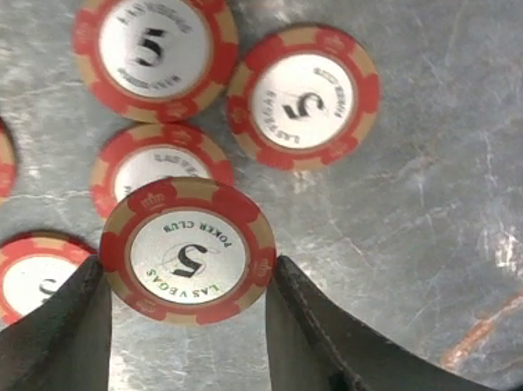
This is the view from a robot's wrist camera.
Operator: I need the width of the red poker chip at (186,248).
Robot: ~3.9 centimetres
Operator: Estimate, in the real 3D scene, the distance from the red poker chip at (186,248) to the top chip at (154,22).
Robot: ~5.5 centimetres
